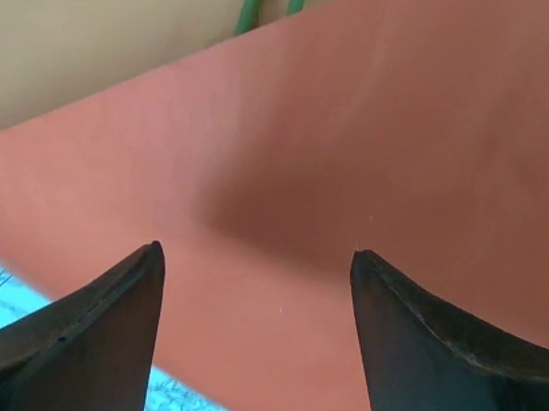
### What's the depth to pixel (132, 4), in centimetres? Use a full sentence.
Pixel (132, 4) sits 20.4 centimetres from the camera.

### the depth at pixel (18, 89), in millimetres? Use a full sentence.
Looking through the camera, pixel (18, 89) is about 222 millimetres away.

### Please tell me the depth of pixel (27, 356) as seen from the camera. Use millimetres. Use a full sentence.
The camera sees pixel (27, 356) at a depth of 72 millimetres.

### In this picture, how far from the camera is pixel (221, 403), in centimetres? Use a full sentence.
Relative to the camera, pixel (221, 403) sits at a depth of 22.1 centimetres.

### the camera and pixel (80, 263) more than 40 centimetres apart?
No

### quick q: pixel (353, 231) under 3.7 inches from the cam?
No

